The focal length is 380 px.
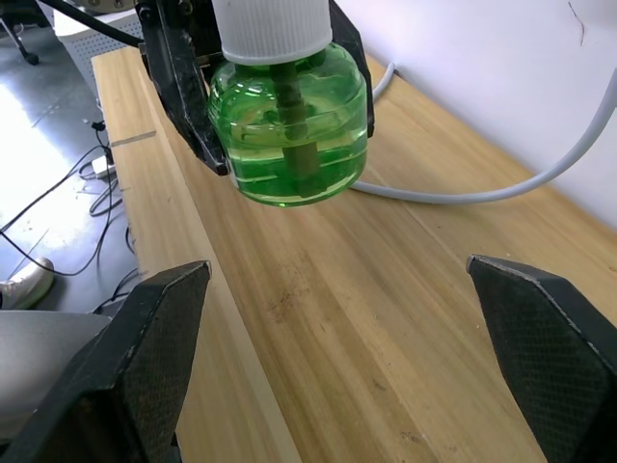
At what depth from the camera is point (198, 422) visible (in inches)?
7.45

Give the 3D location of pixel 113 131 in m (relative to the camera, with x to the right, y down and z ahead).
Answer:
(-0.189, -0.098, 0.364)

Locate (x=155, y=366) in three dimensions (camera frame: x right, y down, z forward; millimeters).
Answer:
(-27, 23, 66)

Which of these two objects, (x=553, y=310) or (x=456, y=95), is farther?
(x=456, y=95)

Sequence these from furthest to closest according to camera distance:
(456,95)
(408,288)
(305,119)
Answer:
1. (456,95)
2. (408,288)
3. (305,119)

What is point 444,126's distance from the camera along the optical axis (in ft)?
1.060

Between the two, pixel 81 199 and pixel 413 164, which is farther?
pixel 81 199

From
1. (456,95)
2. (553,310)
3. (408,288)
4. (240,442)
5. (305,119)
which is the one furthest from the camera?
(456,95)

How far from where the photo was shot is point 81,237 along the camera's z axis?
45.86 inches

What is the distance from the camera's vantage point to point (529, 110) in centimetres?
28.5

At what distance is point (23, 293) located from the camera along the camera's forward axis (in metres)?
0.989

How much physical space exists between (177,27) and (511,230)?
0.743 ft

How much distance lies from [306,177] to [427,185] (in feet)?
0.603

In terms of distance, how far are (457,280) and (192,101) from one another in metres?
0.178

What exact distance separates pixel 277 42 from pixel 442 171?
0.742 ft

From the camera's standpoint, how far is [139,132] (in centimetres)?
35.5

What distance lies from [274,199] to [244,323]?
0.383 ft

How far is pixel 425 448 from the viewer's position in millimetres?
173

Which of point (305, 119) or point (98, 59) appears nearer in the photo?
point (305, 119)

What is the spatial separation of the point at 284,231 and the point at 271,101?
159 mm

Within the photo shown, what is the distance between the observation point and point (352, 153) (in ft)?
0.395

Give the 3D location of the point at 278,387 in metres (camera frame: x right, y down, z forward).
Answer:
(-0.016, 0.080, 0.196)

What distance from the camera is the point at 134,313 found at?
0.068m
